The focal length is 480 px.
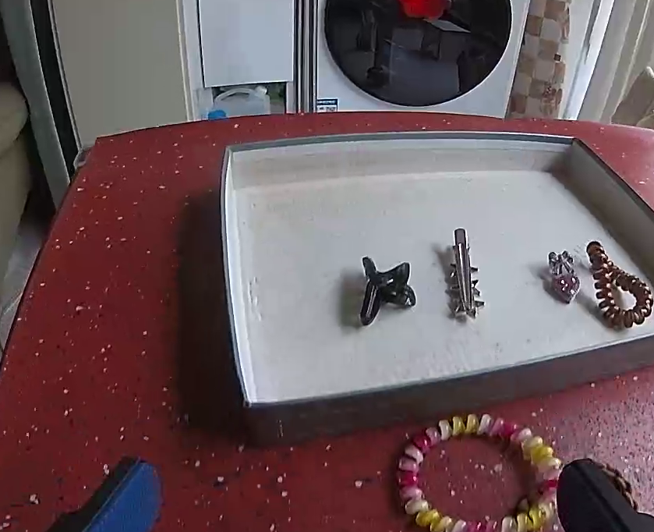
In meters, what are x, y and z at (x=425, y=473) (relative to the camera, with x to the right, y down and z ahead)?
(0.042, 0.088, 0.188)

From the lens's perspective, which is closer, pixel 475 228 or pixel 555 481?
pixel 555 481

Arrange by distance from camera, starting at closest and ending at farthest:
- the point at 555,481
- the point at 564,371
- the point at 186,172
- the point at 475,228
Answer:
the point at 555,481
the point at 564,371
the point at 475,228
the point at 186,172

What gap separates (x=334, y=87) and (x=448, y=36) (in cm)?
33.4

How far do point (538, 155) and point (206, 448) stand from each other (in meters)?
0.34

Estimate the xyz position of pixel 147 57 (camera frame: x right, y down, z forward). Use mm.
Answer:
(-349, -411, 829)

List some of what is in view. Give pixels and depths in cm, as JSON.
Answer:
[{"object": "tray", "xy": [457, 207], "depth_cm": 33.1}]

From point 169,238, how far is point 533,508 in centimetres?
26.6

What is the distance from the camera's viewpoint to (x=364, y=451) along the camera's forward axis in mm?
197

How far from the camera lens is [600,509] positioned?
0.245 ft

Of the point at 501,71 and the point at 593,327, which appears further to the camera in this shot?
the point at 501,71

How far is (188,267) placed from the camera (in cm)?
28.8

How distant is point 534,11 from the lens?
3.781ft

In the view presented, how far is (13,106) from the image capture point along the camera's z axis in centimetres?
79.2

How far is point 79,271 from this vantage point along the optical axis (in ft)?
0.94

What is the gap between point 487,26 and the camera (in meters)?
1.14

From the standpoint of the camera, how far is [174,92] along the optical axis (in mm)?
890

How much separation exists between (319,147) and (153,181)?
136mm
